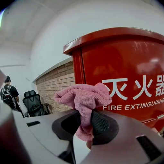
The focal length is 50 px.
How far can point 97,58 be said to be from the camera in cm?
8.2

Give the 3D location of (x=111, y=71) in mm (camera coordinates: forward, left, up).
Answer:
(73, -51, 18)

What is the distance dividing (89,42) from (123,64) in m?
0.073

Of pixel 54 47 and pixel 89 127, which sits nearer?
pixel 89 127

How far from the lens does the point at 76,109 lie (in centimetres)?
7.8

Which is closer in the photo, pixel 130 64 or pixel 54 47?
pixel 130 64

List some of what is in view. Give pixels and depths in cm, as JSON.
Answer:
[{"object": "pink cloth", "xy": [84, 96], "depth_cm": 7.1}]

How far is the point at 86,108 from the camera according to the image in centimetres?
7.5

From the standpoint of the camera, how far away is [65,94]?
0.088 metres

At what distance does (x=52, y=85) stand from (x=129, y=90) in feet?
3.590

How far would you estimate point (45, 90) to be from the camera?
1110mm

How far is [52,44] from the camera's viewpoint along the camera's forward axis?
22.83 inches

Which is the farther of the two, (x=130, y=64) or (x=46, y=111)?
(x=46, y=111)

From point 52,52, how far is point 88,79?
0.793 m

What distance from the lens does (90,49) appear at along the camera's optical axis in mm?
86

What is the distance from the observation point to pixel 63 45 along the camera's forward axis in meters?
0.489

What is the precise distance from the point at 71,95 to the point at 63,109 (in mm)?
999

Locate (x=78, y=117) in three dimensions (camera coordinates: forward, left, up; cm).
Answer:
(7.6, 0.7, -6.5)
